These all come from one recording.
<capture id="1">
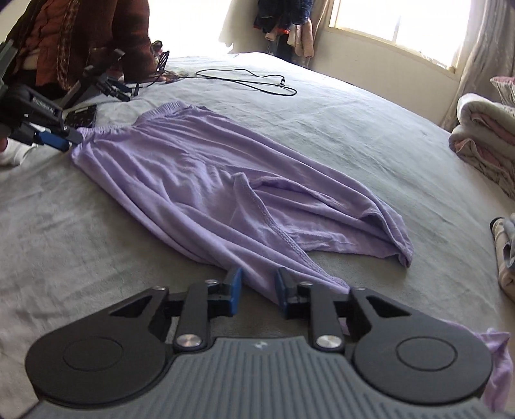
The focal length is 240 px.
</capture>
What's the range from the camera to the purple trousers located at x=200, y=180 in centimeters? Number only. 24
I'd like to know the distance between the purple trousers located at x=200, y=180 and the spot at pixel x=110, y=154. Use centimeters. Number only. 14
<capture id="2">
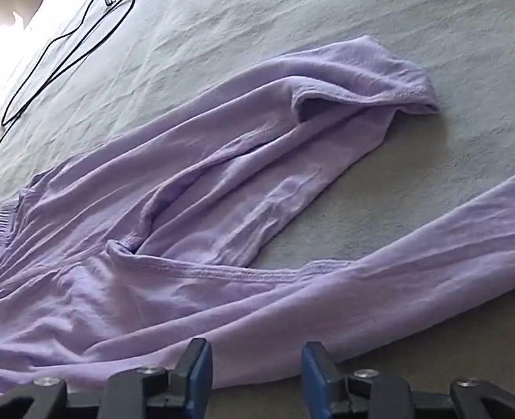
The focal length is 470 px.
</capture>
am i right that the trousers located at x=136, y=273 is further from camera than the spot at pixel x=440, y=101 Yes
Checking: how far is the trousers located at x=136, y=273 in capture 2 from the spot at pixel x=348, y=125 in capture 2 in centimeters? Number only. 14
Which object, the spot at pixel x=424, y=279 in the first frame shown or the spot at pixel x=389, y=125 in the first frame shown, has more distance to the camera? spot at pixel x=389, y=125 in the first frame shown
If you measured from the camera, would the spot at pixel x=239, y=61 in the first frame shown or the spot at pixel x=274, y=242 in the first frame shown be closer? spot at pixel x=274, y=242 in the first frame shown
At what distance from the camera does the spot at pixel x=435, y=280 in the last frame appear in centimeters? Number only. 15
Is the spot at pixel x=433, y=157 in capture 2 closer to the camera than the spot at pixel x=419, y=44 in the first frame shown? Yes
